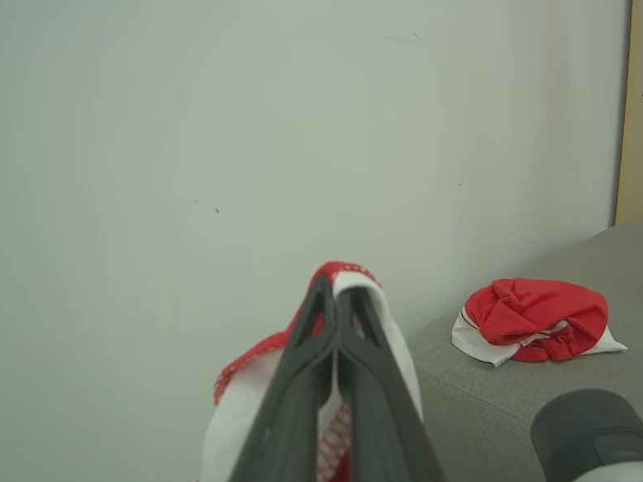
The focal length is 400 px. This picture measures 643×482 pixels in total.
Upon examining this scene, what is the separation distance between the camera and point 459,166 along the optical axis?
89.4 centimetres

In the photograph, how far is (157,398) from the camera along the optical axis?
0.561 metres

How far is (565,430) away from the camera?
16.2 centimetres

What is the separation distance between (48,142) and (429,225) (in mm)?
685

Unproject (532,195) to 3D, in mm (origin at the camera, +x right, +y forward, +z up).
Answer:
(595, 1101, 129)

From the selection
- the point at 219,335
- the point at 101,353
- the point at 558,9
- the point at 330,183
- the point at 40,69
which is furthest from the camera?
the point at 558,9

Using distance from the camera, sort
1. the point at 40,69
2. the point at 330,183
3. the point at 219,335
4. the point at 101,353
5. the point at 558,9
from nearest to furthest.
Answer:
the point at 40,69 < the point at 101,353 < the point at 219,335 < the point at 330,183 < the point at 558,9

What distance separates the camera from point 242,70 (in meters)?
0.585

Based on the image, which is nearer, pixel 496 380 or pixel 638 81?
pixel 496 380

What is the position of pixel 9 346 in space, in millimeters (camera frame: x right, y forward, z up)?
(-368, 455, -124)

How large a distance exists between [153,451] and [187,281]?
0.855 ft

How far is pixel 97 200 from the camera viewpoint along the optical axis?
498 millimetres

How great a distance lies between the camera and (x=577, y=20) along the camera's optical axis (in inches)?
44.36

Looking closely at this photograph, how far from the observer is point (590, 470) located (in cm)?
13.5

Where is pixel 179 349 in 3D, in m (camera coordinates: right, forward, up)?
(-0.207, 0.575, -0.159)

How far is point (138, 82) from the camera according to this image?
0.511m

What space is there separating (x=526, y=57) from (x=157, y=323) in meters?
1.035

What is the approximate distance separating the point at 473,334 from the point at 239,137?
0.457 metres

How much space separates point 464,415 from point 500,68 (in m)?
0.797

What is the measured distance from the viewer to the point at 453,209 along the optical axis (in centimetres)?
90.4

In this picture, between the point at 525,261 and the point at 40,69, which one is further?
the point at 525,261

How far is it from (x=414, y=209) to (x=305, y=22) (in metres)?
0.399

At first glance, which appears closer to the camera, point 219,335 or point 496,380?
point 496,380
